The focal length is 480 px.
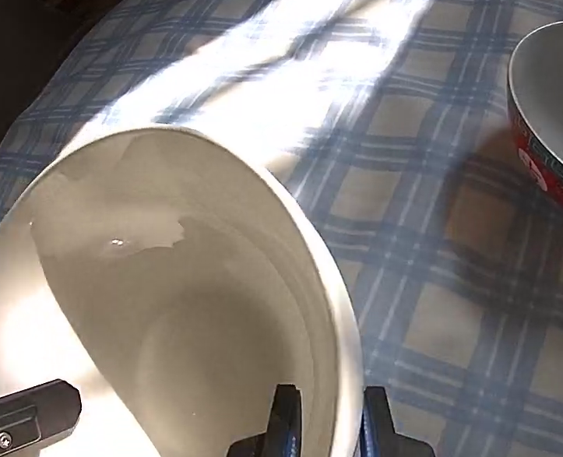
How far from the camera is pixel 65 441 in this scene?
15.1 centimetres

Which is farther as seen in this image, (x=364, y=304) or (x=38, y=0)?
(x=38, y=0)

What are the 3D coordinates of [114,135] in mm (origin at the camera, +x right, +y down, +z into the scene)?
(-50, -28, 135)

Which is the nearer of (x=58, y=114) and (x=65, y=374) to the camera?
(x=65, y=374)

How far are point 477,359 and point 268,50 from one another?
0.243 m

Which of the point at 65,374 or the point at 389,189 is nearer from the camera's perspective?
the point at 65,374

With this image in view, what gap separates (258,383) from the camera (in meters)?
0.155

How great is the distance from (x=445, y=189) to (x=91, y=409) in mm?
179

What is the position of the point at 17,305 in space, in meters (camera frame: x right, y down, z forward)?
(-0.096, 0.025, 0.154)

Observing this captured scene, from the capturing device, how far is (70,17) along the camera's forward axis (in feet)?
3.246

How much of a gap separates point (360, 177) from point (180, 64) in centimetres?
18.7

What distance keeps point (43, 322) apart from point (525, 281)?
196 mm

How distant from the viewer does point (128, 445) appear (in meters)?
0.162

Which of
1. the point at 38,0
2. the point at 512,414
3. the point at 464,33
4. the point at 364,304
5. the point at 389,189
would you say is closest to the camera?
the point at 512,414

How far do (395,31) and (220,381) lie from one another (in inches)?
9.51

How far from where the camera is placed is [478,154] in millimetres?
217

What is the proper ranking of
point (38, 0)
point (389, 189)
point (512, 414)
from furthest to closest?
point (38, 0) → point (389, 189) → point (512, 414)

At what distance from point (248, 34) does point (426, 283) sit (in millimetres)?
235

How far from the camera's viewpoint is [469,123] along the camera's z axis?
8.99 inches

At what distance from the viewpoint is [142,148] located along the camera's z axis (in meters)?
0.136

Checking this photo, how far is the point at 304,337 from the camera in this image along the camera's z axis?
5.75 inches

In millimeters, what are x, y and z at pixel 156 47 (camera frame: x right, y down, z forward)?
(-104, -150, 368)

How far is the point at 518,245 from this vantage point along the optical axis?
0.195 metres
